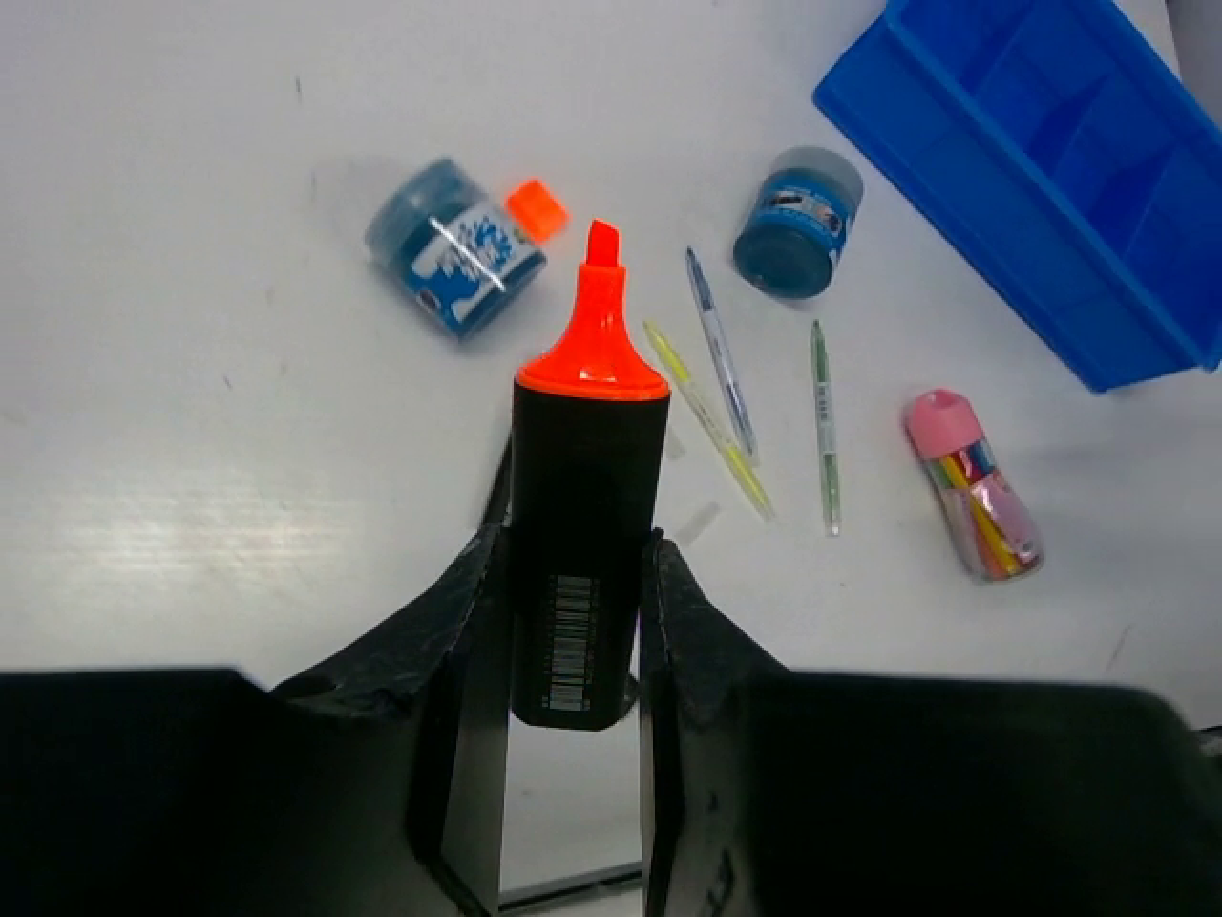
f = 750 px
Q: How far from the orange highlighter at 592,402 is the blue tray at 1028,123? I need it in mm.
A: Roughly 657 millimeters
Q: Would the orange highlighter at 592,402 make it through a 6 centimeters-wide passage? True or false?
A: True
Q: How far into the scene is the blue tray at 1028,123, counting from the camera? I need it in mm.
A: Roughly 612 millimeters
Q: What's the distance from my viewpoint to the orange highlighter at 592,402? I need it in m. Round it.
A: Roughly 0.13 meters
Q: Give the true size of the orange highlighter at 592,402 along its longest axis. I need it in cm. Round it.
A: Roughly 10 centimeters
